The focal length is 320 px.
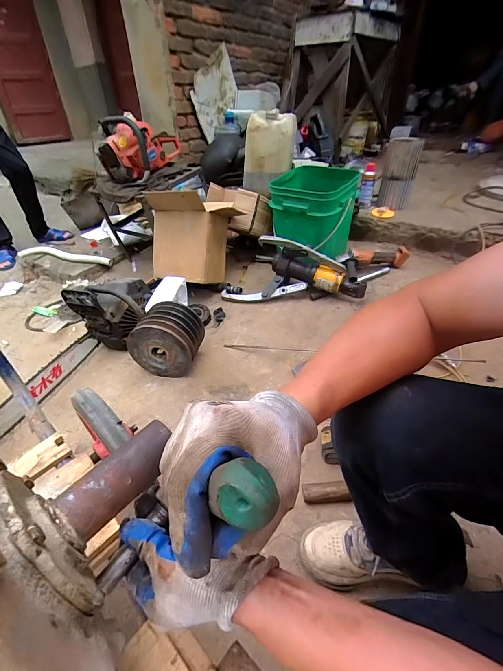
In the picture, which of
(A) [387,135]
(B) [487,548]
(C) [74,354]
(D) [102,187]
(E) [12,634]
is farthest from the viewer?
(A) [387,135]

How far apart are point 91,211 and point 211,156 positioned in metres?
0.67

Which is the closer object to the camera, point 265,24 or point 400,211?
point 265,24

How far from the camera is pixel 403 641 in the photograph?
0.769 ft

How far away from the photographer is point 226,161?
1459mm

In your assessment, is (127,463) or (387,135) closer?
(127,463)

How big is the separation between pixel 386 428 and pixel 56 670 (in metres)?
0.28

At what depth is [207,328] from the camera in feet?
4.07

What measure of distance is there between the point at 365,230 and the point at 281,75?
0.64 metres

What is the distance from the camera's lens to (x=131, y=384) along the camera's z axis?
3.453 ft

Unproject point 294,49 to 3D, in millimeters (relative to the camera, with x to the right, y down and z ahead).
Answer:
(124, -823, 917)

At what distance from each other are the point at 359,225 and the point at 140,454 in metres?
1.28

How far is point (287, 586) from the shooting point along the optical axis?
26.8cm

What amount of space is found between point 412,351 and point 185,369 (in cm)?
83.5

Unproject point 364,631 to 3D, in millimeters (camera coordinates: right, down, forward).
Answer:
(85, 224, 241)

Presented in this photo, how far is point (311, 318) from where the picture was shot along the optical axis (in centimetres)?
119.1

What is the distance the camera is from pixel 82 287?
138.7 centimetres

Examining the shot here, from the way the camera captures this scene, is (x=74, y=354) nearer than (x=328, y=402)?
No

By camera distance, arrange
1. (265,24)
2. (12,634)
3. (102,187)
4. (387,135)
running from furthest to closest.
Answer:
1. (387,135)
2. (102,187)
3. (265,24)
4. (12,634)

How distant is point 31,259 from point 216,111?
1085mm

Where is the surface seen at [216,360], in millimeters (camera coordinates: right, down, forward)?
(-124, 87, 1122)

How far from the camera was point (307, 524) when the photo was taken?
697 millimetres

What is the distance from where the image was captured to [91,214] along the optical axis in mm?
1614
